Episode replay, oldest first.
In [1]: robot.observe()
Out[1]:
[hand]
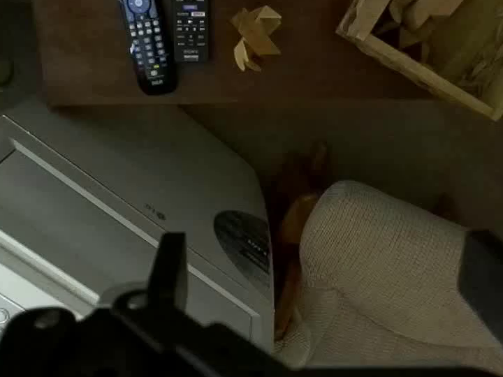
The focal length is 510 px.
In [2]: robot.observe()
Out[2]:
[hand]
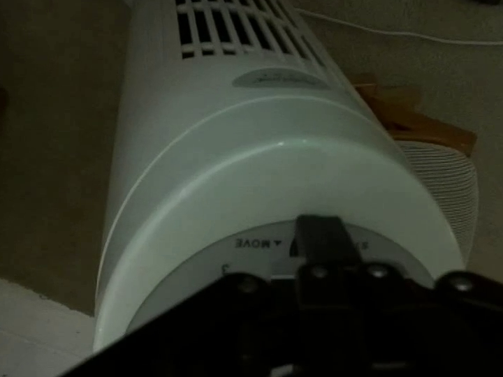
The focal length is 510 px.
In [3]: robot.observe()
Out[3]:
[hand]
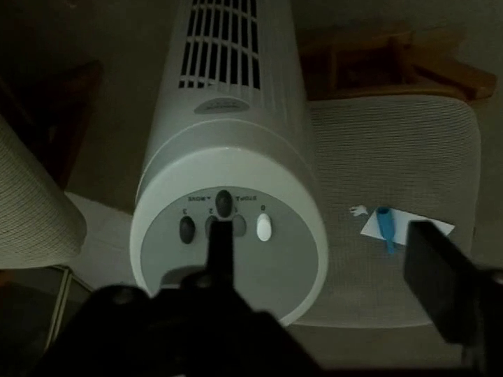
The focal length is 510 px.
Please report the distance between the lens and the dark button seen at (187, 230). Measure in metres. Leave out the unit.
0.36

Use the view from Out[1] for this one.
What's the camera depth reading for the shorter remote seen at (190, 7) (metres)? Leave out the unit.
0.64

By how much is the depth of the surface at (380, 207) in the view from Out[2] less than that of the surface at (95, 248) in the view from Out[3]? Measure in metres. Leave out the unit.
1.29

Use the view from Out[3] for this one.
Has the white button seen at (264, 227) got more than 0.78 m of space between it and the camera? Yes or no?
no

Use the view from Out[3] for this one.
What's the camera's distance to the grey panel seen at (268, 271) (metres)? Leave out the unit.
0.38

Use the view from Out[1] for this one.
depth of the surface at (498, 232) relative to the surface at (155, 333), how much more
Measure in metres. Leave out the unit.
1.36

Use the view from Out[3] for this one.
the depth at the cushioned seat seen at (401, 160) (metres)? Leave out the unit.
0.79

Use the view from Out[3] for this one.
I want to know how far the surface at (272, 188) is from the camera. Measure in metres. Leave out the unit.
0.35

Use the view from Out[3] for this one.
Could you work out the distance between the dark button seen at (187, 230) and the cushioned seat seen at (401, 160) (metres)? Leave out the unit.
0.51

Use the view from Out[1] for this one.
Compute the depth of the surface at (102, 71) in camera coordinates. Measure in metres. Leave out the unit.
0.67

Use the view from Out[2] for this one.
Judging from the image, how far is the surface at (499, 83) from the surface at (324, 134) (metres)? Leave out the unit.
0.98

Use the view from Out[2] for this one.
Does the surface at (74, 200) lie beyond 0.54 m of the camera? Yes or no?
yes

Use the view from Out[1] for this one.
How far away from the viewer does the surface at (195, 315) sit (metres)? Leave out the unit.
0.61

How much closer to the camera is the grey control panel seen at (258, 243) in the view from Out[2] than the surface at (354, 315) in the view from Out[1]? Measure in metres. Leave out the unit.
0.87

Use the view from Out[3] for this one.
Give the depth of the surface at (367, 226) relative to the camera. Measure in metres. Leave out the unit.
0.88

